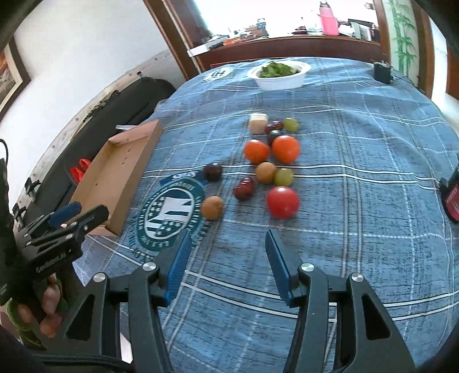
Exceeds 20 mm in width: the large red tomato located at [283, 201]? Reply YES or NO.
YES
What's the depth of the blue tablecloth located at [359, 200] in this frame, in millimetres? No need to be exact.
~150 mm
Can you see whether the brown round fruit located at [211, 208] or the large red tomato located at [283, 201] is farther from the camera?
the brown round fruit
